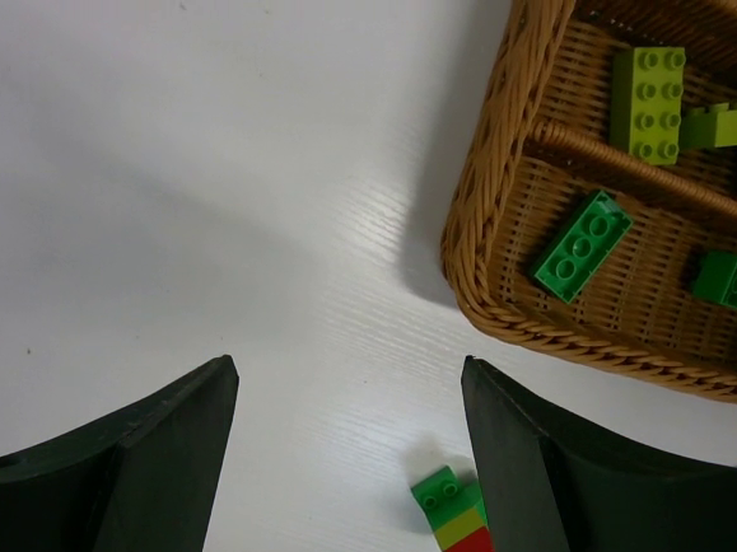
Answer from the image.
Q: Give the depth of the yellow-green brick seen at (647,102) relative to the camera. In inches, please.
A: 11.0 inches
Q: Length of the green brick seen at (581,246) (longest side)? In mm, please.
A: 64 millimeters
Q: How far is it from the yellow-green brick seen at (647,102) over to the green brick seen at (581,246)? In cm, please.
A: 8.7 centimeters
